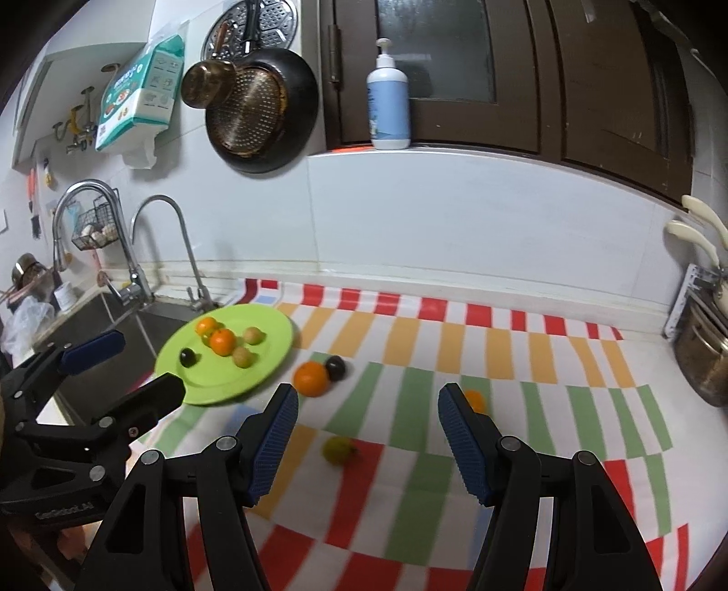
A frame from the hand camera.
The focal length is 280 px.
Query: Depth to the spot at (x=545, y=407), please.
Result: Around 0.266 m.
Query: If I drew a straight line from the spot at (x=527, y=247) to the spot at (x=545, y=407), how long would it be?
Result: Around 0.240 m.
Query: What's the distance between the spot at (x=469, y=420) and the spot at (x=272, y=213)?
Result: Around 0.474 m.
Query: Depth estimate for the spot at (x=179, y=451), please.
Result: Around 0.231 m.
Query: Which is nearer to the camera, would you say: the spot at (x=527, y=247) or the spot at (x=469, y=420)?
Result: The spot at (x=469, y=420).
